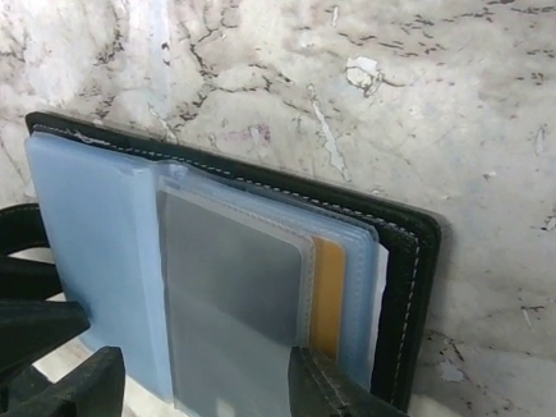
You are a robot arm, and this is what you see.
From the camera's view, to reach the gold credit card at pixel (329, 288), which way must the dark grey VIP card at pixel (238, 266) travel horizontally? Right
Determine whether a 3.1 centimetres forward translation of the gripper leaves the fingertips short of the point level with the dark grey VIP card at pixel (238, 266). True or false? False
